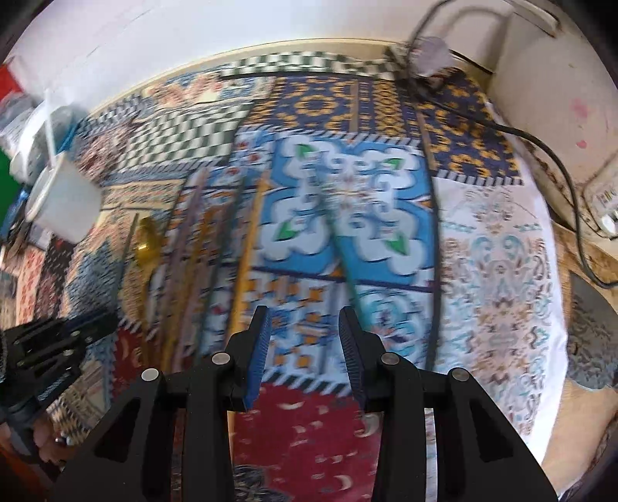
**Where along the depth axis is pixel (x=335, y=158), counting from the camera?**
18.2cm, roughly.

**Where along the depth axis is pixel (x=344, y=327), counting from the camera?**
10.7cm, roughly.

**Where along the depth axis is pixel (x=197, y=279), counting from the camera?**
16.5cm, roughly.

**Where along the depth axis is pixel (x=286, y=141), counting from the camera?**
19.5cm, roughly.

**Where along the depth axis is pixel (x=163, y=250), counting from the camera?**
18.0cm, roughly.

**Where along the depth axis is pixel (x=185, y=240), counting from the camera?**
17.9cm, roughly.

